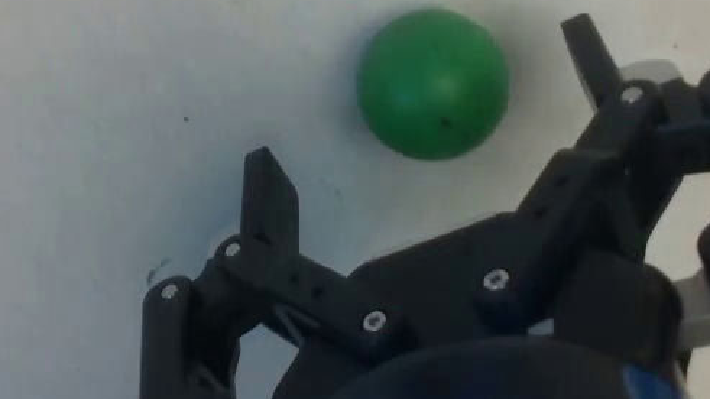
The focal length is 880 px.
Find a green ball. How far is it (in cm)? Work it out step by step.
Location: (433, 83)
Edges: (356, 83), (508, 83)
Size in the image = 508 − 356 = 152 px
True size ≈ 4.3 cm
Distance from the camera = focal length × true size ÷ size in the image = 880 × 4.3 ÷ 152 = 24.9 cm
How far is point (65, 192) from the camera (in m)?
0.312
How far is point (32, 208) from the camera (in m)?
0.317
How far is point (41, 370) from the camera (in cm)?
37.6
